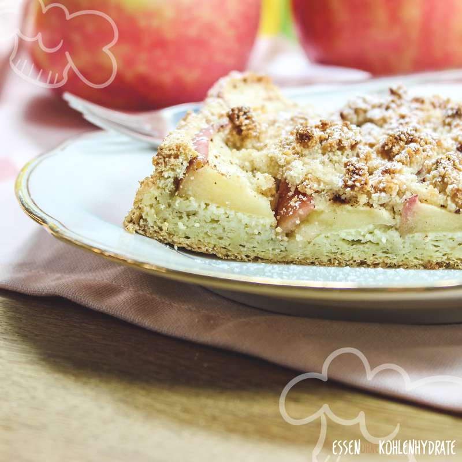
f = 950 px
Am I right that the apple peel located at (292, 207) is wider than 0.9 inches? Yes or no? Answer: no
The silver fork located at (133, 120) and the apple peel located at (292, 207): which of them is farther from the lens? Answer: the silver fork
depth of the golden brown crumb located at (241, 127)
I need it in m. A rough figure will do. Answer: about 0.27 meters
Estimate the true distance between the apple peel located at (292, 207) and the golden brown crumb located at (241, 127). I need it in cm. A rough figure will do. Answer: about 3 centimeters
